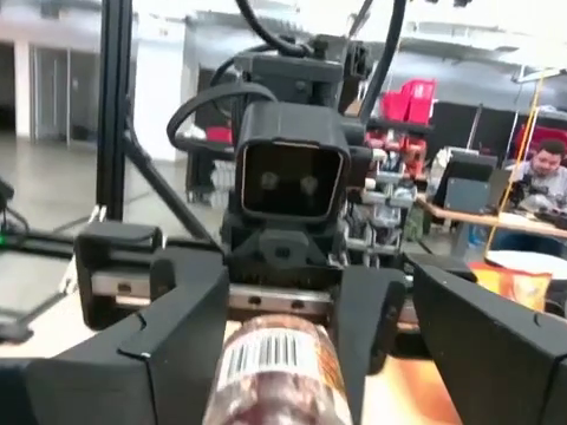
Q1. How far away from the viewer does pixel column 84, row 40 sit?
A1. Approx. 4404 mm.

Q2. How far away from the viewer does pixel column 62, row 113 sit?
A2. Approx. 4576 mm.

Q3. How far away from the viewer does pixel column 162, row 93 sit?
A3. Approx. 4199 mm.

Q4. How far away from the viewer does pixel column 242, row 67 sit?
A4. Approx. 206 mm.

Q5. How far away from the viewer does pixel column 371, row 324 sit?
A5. Approx. 153 mm.

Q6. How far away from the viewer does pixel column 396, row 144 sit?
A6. Approx. 2111 mm.

